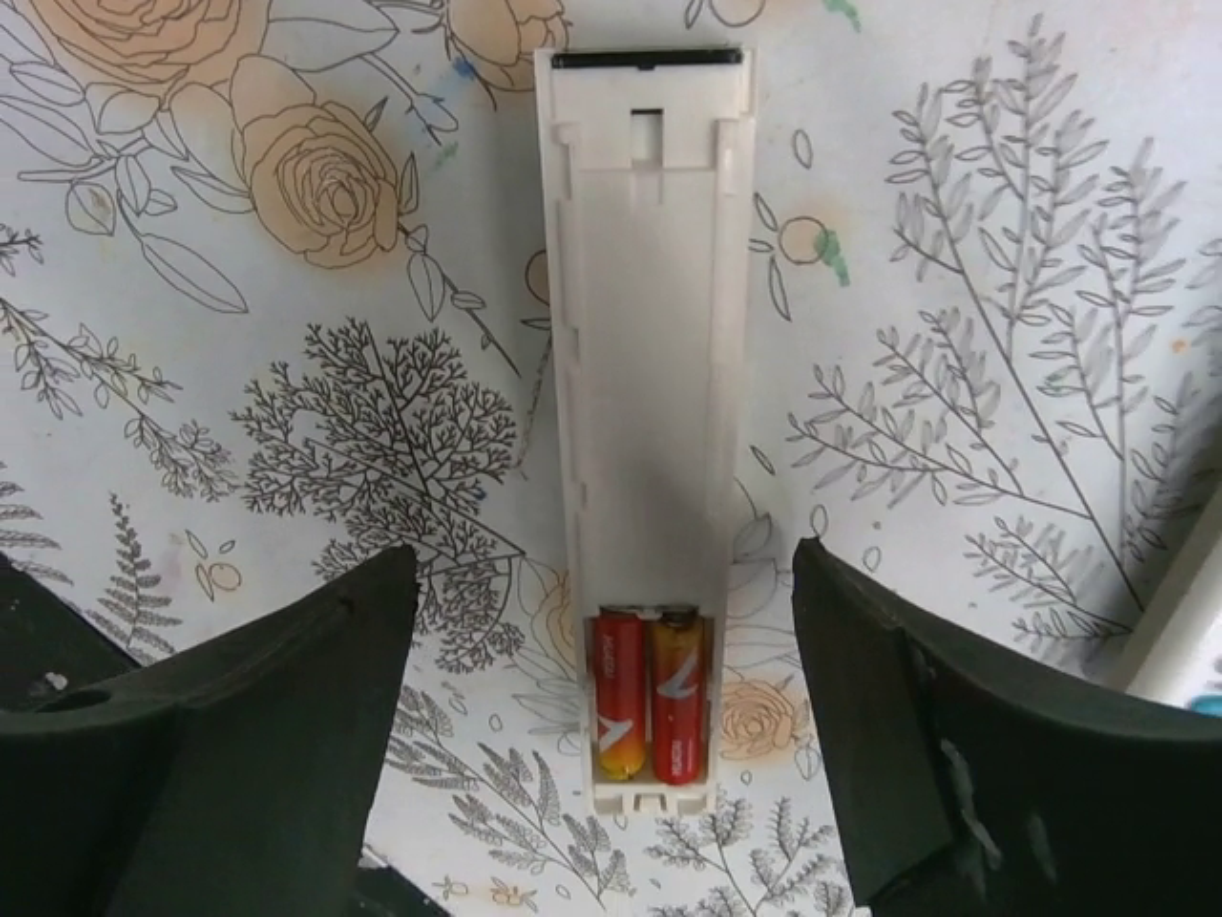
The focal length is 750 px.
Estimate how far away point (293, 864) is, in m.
0.09
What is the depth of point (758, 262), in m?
0.13
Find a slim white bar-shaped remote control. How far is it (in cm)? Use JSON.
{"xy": [646, 132], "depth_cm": 9.8}
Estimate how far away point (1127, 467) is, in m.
0.15
